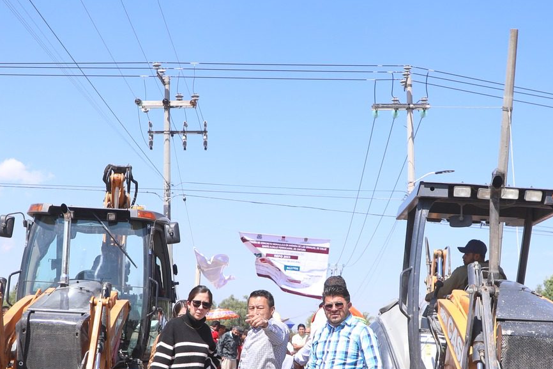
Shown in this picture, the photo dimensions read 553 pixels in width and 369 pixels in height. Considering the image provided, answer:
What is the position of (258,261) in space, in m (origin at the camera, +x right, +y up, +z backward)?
(-0.53, -2.42, -26.40)

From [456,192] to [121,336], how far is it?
393cm

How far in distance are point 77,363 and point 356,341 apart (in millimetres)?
3133

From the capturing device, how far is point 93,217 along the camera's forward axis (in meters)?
10.0

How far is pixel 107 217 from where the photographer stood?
10.0 meters

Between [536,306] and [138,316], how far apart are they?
4.94m

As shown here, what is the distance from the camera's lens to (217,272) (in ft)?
79.6

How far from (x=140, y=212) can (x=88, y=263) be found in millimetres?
838

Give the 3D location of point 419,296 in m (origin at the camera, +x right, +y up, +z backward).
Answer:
(1.28, -1.00, -7.47)

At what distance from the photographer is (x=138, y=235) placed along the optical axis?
10089 millimetres

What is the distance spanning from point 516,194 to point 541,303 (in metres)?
1.11

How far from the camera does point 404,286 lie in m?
7.74

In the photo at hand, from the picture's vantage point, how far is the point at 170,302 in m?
11.0

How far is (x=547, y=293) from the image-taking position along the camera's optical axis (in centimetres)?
4008

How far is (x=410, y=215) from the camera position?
783 centimetres

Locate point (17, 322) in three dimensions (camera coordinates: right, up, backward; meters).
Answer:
(-2.53, -1.36, -8.35)

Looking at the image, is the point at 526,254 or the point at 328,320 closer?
the point at 328,320

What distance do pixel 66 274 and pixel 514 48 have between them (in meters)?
8.92

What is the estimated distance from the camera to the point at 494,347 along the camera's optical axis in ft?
19.7
